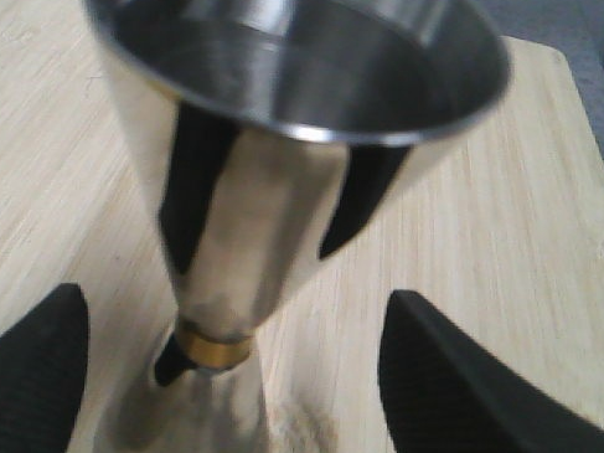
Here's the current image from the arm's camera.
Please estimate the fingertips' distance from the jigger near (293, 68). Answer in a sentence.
The Euclidean distance from the gripper fingertips to the jigger near (293, 68) is 5.4 centimeters.

